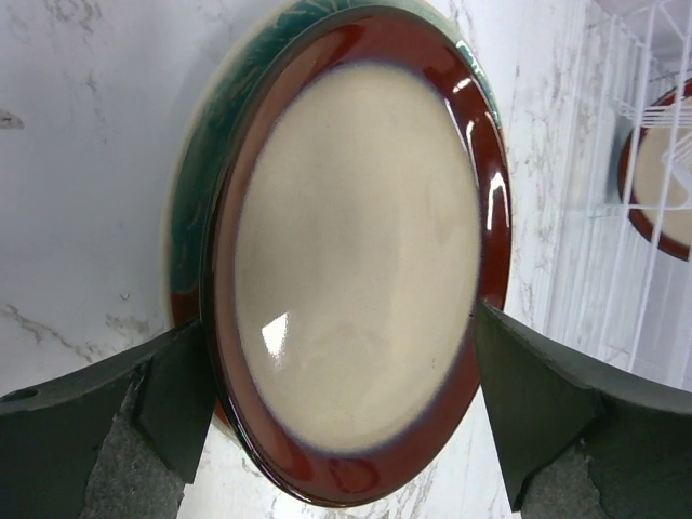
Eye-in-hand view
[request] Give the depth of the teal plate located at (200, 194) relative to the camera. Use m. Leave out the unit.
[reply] 0.123
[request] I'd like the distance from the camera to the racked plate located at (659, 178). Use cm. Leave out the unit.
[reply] 45.7
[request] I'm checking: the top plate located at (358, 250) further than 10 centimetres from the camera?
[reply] yes
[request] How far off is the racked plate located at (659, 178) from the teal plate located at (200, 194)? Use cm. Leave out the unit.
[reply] 51.0
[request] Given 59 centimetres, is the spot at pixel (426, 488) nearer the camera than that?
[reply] yes
